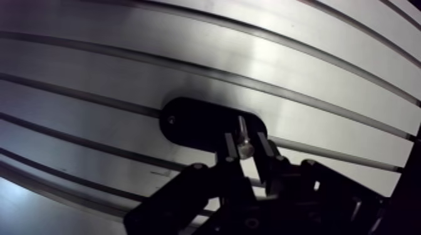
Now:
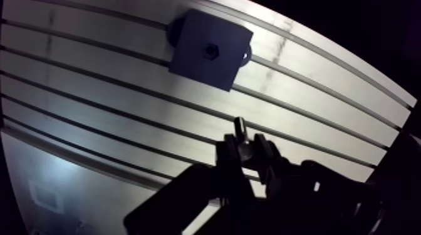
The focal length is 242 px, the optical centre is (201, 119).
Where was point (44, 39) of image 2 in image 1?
out of view
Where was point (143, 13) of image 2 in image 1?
out of view
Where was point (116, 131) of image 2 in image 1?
[16, 110]
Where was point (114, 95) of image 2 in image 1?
[12, 55]
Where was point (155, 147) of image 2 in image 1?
[61, 131]
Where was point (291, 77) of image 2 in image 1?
out of view
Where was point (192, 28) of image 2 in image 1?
out of view
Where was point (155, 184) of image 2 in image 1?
[72, 196]
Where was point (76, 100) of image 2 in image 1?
out of view
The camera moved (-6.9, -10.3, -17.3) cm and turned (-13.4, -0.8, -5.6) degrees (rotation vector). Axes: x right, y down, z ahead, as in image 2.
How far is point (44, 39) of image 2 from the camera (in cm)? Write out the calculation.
In image 1: out of view, so can't triangulate
Depth by eye ≈ 31.3 cm
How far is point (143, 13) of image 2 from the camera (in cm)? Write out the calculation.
In image 1: out of view, so can't triangulate
Depth by eye ≈ 29.9 cm
